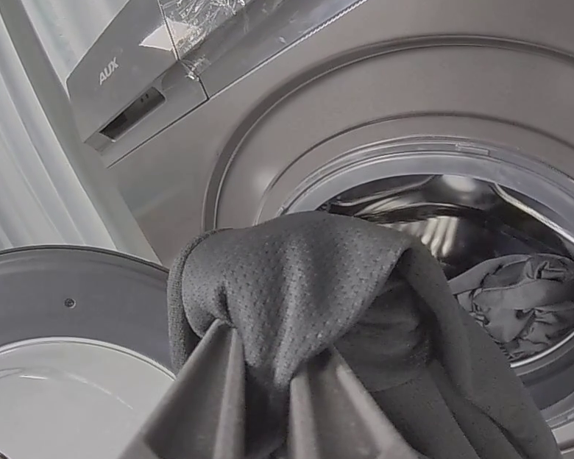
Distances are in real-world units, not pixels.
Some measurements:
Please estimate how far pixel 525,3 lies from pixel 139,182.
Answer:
15.2 inches
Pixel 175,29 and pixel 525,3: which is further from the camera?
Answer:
pixel 175,29
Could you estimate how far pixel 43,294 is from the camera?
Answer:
12.6 inches
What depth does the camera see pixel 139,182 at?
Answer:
15.8 inches
